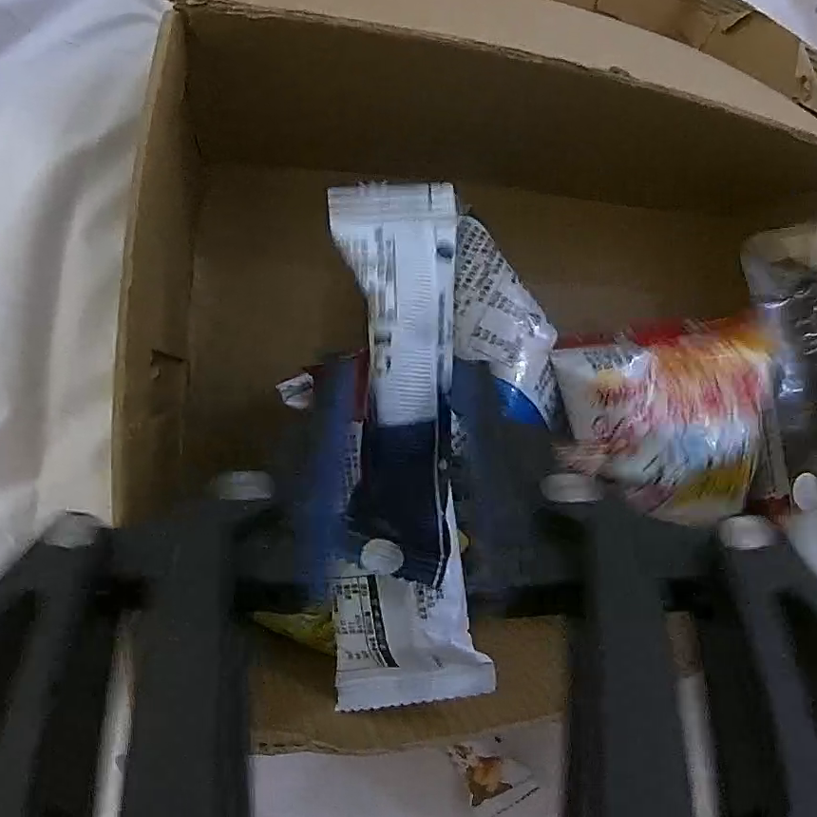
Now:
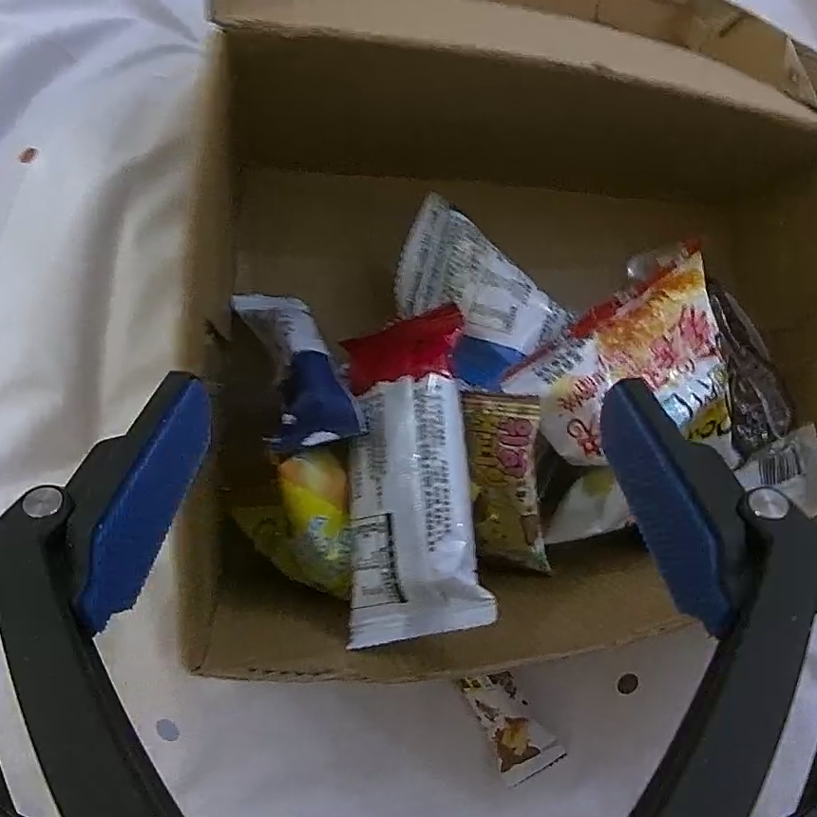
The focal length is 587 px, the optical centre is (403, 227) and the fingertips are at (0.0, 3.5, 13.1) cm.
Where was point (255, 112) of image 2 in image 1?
[214, 100]
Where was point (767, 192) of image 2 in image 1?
[775, 210]
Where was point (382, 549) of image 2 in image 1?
[367, 613]
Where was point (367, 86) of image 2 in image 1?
[347, 78]
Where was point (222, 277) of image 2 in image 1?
[173, 284]
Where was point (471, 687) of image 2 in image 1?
[458, 750]
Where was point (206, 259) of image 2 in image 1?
[150, 262]
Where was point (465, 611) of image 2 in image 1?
[461, 677]
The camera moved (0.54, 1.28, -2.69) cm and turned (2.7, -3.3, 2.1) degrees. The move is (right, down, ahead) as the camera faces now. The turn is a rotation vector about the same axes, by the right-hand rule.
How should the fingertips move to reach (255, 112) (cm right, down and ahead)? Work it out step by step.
Match in image 1: (214, 100)
Lens distortion: small
Corrected for the turn = (214, 100) rotated by (-2.7, 3.3, -2.1) degrees = (248, 137)
Shift in y = 137 − 112 = 25 px
Pixels from centre = 137 − 227 = -90 px
Depth = (focal length × move down − pixels from centre × move ahead) / shift = (587 × 1.28 − (-90) × (-2.69)) / 25 = (751.36 − 242.1) / 25 = 509.26 / 25 = 20.4 cm
Right of the camera ≈ -5.4 cm
Down from the camera ≈ -4.2 cm
Offset = (right, down, depth) − fingertips = (-5.4, -4.2, 20.4) − (0.0, 3.5, 13.1) = (-5.4, -7.7, 7.3) cm
Between the fingers? no
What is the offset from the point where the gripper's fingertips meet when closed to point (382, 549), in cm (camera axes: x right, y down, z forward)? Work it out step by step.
Match in image 1: (367, 613)
Lens distortion: too large to triangulate
Depth ≈ 14.6 cm
Right of the camera ≈ -0.6 cm
Down from the camera ≈ 9.0 cm
Offset = (right, down, depth) − fingertips = (-0.6, 9.0, 14.6) − (0.0, 3.5, 13.1) = (-0.6, 5.5, 1.5) cm
Between the fingers? no
